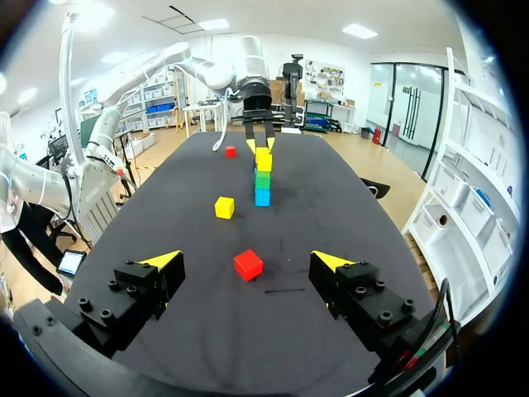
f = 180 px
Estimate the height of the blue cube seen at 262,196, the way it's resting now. 3.3 cm
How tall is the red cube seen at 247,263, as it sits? 3.1 cm
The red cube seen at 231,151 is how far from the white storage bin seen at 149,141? 321.9 cm
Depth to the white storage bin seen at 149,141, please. 294.8 cm
